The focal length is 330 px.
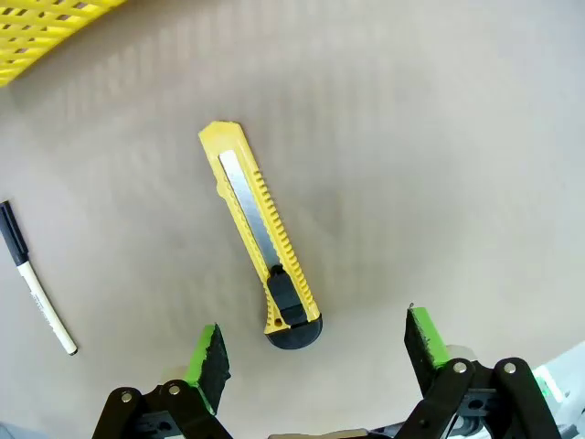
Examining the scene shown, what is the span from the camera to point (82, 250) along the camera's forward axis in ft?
0.65

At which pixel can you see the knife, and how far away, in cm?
(260, 235), 18.3 cm

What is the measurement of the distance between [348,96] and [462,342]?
0.19 metres

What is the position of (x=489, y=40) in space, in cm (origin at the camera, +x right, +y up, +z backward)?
(11.7, 10.7, -14.9)

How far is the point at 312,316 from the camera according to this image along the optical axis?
0.20 metres

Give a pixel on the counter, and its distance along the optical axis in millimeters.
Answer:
(439, 145), 171 millimeters

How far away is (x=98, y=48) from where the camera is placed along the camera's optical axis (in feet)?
0.51

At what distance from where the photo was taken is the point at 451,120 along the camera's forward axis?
0.17 m

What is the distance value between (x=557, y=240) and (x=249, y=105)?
0.23 meters

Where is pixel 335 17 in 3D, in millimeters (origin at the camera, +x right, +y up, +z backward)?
(24, 108, -151)

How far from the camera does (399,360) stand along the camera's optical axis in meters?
0.22

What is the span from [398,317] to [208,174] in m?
0.15

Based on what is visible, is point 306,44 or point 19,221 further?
point 19,221

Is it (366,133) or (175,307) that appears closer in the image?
(366,133)

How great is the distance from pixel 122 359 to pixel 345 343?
6.94 inches

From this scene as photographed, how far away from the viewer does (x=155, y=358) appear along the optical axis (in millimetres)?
225

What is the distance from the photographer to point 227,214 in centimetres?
18.7

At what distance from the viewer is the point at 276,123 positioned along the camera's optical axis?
17.1 cm

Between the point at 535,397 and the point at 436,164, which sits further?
the point at 436,164
